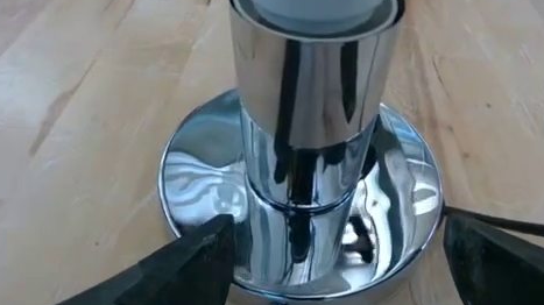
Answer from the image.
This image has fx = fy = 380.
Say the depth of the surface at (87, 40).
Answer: I'd estimate 8.0 in.
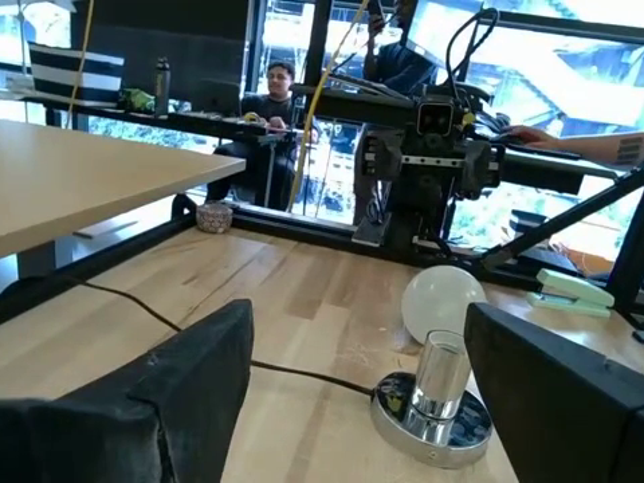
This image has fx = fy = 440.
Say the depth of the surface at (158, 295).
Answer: I'd estimate 20.7 in.
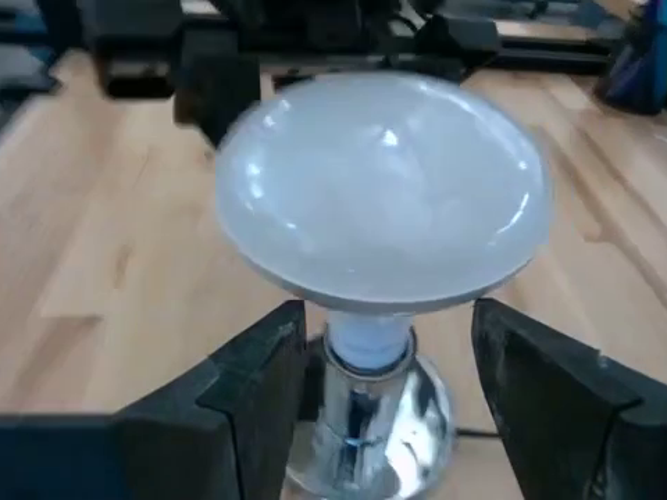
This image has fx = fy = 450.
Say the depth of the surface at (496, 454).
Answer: I'd estimate 9.3 in.
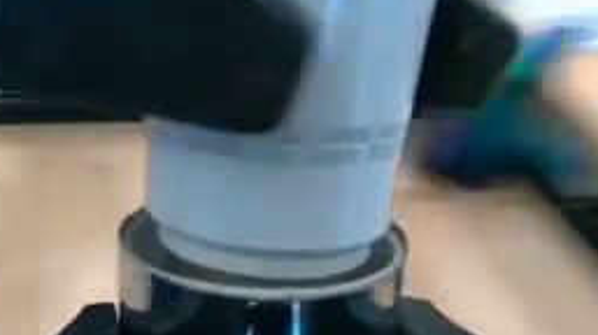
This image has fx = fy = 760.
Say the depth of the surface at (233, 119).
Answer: I'd estimate 3.0 in.
